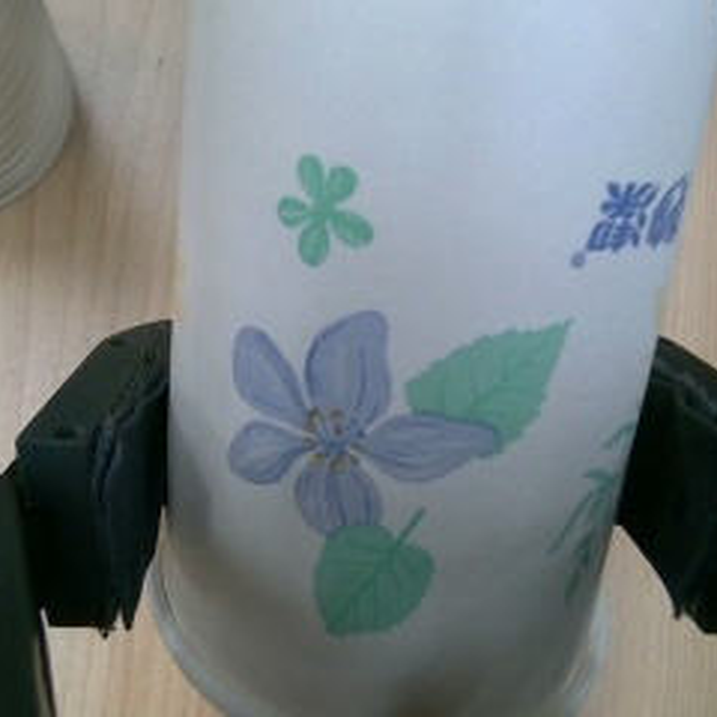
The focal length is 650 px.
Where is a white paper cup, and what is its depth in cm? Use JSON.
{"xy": [443, 144], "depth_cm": 5.6}
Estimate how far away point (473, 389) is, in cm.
6.4
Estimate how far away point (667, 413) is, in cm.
8.2
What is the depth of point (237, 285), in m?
0.067
